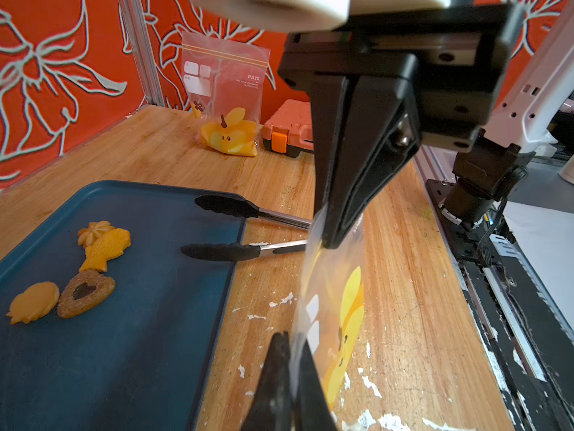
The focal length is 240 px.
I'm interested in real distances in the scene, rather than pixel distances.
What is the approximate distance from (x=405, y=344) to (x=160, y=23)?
2.736 ft

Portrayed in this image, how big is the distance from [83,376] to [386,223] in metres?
0.421

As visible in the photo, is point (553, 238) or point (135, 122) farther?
point (135, 122)

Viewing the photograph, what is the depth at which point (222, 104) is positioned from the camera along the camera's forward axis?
471 mm

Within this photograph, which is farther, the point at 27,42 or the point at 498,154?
the point at 27,42

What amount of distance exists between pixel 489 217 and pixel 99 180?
2.285 ft

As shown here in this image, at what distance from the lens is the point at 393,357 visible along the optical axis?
26.6 centimetres

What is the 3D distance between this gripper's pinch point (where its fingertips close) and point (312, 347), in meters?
0.016

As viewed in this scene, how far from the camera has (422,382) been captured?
252mm

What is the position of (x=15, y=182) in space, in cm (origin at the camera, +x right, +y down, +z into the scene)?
(-47.0, -5.3, 42.9)

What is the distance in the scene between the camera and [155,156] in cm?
49.9

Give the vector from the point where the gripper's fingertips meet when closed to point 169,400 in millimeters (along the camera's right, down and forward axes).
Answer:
(-108, 107, 127)

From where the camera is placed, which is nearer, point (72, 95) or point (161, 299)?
point (161, 299)

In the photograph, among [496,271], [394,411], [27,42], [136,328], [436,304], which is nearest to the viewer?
[394,411]

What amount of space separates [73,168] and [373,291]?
552mm

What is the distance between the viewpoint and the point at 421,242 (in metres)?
0.390

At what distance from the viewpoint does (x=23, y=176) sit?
0.447 metres

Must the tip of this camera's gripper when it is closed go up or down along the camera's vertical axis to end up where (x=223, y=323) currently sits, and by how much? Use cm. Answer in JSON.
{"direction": "down", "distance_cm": 6.5}

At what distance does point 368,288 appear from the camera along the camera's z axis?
32.2cm

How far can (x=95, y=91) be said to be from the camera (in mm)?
557

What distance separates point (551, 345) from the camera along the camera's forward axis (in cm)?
28.6

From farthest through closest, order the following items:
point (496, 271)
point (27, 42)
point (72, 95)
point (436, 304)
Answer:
point (72, 95) > point (27, 42) > point (496, 271) > point (436, 304)

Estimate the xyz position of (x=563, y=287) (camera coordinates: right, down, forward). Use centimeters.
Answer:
(40.7, 9.9, 34.7)

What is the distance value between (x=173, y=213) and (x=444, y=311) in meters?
0.404

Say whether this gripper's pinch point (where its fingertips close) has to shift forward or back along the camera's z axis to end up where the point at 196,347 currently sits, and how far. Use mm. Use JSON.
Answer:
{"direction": "forward", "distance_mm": 158}

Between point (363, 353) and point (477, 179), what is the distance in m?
0.301

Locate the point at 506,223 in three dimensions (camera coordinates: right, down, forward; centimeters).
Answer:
(40.7, 1.4, 43.6)
